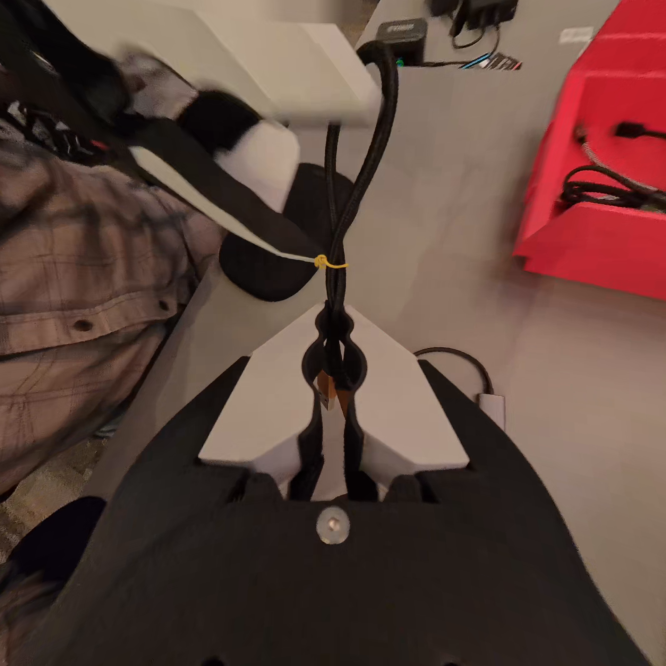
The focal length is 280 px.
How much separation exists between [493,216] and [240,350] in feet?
1.022

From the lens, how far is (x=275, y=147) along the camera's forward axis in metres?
0.138

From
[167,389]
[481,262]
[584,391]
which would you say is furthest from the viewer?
[167,389]

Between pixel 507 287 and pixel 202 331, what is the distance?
0.335m

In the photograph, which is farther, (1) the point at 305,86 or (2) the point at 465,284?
(2) the point at 465,284

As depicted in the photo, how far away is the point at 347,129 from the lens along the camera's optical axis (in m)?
0.379

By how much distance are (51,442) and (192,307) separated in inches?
7.06

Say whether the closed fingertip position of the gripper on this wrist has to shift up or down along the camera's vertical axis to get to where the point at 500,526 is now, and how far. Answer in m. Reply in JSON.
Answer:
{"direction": "down", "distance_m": 0.052}

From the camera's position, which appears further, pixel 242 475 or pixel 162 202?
pixel 162 202

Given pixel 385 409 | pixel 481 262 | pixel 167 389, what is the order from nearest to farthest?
pixel 385 409
pixel 481 262
pixel 167 389

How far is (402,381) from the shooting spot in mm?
86

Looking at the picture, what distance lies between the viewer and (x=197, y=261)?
40.3cm

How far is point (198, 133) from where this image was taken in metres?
0.123

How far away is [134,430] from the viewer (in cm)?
31.0

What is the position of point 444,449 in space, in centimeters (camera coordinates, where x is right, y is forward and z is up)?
(2.7, 6.7, -2.8)

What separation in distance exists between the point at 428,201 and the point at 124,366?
14.71 inches

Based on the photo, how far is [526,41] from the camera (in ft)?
1.419

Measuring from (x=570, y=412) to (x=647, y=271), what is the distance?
0.403ft

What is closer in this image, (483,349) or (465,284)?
(483,349)

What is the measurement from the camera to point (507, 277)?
27.6 cm

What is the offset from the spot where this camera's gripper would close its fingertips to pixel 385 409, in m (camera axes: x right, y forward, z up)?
(0.014, -0.076, -0.036)

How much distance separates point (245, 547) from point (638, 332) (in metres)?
0.338

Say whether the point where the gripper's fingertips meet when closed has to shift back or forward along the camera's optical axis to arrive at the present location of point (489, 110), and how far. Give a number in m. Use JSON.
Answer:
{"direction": "forward", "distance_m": 0.188}

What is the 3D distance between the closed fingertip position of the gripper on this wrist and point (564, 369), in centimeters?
22.5

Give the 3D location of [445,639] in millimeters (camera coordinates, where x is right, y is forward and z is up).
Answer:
(15, 38, -42)

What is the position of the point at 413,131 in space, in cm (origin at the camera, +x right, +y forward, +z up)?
(10.3, 35.6, 25.7)

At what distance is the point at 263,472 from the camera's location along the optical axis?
6.3 centimetres
